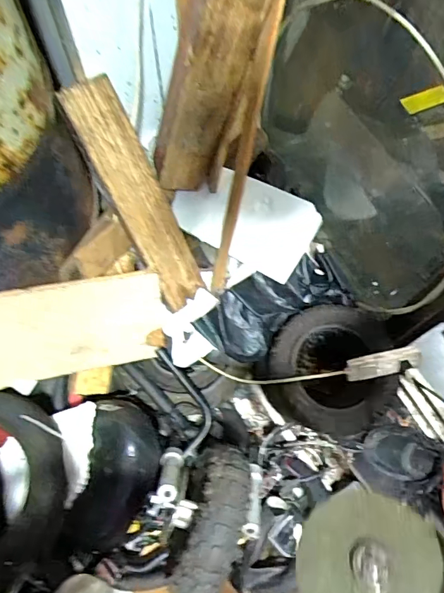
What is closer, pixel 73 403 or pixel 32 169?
pixel 32 169

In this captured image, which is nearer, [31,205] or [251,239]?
[31,205]

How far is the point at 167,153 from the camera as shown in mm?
931

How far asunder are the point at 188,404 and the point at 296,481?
29.4 cm

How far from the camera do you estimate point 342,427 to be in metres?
0.843

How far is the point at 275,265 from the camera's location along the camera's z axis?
36.44 inches

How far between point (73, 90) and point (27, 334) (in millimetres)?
472

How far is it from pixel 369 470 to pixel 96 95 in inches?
36.84

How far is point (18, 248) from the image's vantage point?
0.785 m

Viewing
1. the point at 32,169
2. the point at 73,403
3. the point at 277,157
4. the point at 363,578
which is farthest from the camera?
the point at 277,157

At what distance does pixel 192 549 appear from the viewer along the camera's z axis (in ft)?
2.306

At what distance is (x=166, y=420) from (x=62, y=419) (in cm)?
23.3

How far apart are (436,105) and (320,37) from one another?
12.87 inches

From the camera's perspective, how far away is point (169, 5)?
0.776 m

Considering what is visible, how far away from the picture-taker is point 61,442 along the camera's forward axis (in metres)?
0.903

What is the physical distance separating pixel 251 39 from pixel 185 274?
459 millimetres

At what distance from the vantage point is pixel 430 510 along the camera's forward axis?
888 mm

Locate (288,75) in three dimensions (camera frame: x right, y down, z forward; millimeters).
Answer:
(178, -596, 1181)

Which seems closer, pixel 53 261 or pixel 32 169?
pixel 32 169

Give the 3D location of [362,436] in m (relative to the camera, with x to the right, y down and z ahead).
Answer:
(0.311, 0.309, 0.967)

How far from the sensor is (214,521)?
2.318 ft

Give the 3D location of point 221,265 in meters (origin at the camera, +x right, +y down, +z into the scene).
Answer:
(-0.001, -0.068, 0.944)

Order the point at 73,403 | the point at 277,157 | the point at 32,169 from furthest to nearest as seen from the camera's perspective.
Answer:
1. the point at 277,157
2. the point at 73,403
3. the point at 32,169
